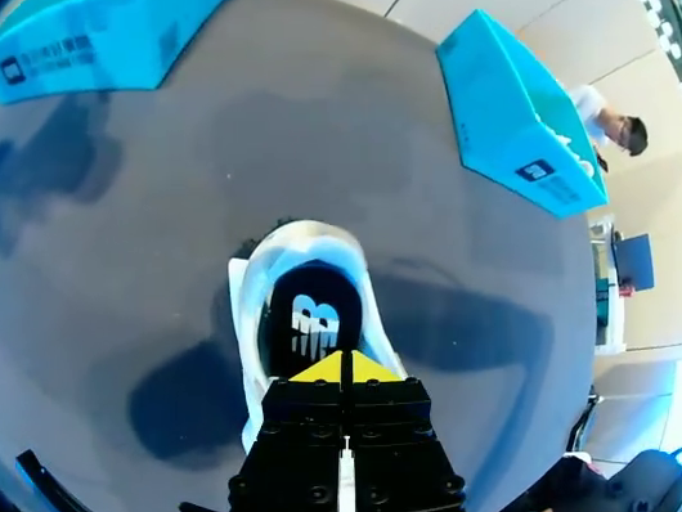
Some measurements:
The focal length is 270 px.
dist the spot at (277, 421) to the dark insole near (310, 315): 3.5 inches
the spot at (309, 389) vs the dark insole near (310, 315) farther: the dark insole near (310, 315)
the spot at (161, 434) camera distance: 6.3 inches
